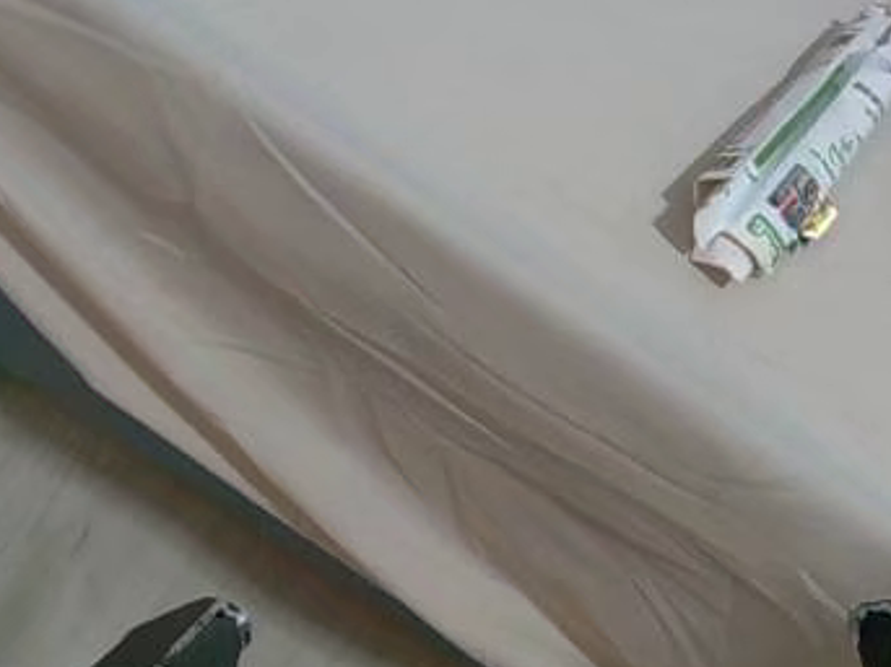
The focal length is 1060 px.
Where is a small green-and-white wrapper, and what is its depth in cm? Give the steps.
Position in the image: (762, 201)
Edge pixels: (761, 107), (839, 175)
Size in the image = sqrt((839 - 761)^2 + (175 - 107)^2) = 103 px
True size: about 3.9 cm
Depth = focal length * true size / size in the image = 1060 * 3.9 / 103 = 40.1 cm
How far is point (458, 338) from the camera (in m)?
0.374
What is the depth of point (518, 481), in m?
0.416
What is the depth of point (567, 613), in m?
0.469
